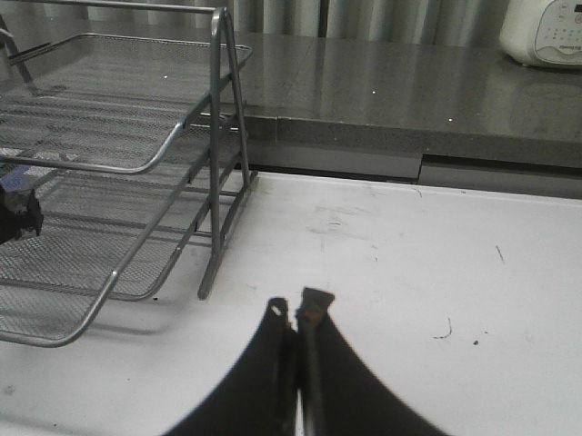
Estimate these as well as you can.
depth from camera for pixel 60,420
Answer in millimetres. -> about 350 millimetres
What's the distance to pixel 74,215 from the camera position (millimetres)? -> about 571 millimetres
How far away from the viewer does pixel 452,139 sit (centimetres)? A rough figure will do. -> about 64 centimetres
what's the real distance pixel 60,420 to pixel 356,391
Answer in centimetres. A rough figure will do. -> about 36 centimetres
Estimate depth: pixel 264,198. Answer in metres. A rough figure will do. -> about 0.65 metres
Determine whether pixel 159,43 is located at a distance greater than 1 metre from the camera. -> nope
